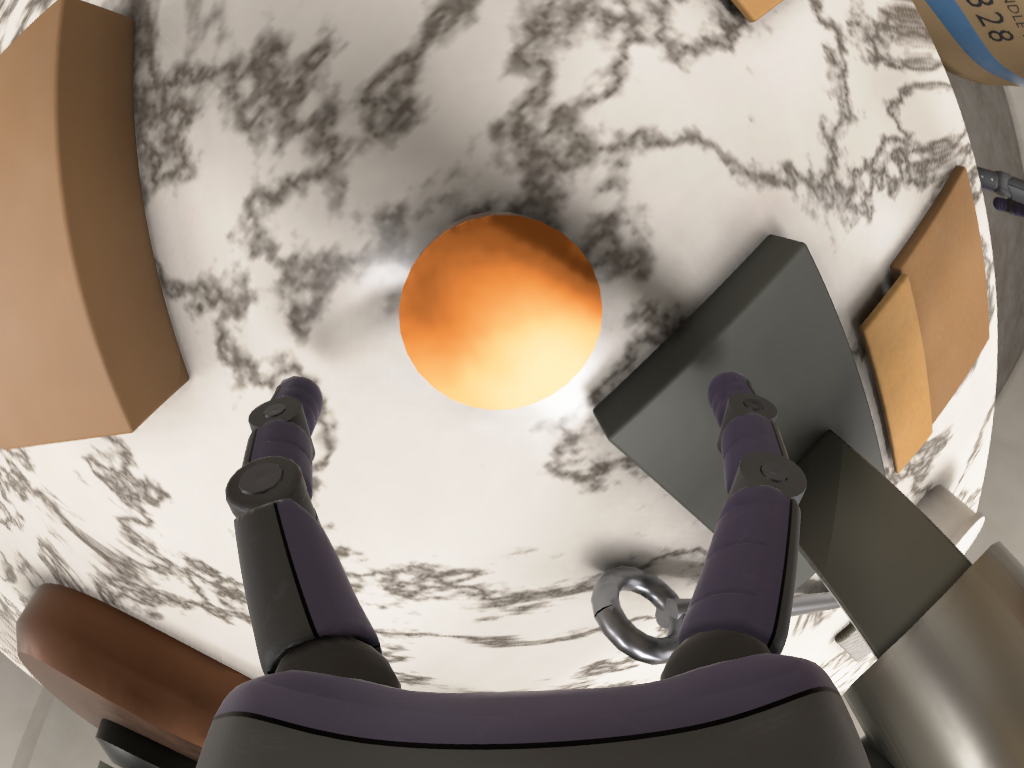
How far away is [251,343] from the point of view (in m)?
0.158

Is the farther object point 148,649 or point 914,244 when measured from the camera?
point 148,649

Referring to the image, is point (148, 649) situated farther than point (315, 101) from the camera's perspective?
Yes

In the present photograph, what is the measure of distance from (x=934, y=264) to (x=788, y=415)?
0.165 metres

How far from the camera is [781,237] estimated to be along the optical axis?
0.153 meters

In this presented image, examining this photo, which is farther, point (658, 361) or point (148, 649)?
point (148, 649)

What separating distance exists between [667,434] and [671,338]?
1.64 inches

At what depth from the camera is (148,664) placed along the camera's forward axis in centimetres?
21.6

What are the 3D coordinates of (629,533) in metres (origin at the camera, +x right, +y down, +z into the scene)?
(0.069, 0.088, 0.232)

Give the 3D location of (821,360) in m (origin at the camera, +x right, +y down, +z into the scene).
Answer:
(0.148, -0.011, 0.165)

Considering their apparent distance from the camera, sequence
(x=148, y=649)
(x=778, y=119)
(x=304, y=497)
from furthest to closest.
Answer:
(x=148, y=649), (x=778, y=119), (x=304, y=497)

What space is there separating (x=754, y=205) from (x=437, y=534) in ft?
0.740

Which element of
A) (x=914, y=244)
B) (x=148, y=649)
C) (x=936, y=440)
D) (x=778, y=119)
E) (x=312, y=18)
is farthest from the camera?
(x=936, y=440)

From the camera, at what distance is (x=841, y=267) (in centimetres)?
17.3

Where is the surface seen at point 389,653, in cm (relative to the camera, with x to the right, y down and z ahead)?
(-9.3, 20.5, 26.8)

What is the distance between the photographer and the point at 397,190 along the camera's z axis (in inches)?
5.54

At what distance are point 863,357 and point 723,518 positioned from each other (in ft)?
0.715

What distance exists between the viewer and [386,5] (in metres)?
0.107

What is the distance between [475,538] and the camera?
219mm

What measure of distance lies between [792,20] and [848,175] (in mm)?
84

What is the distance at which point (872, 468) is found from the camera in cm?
15.1

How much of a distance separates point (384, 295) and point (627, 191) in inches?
4.08

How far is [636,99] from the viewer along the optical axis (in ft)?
0.437
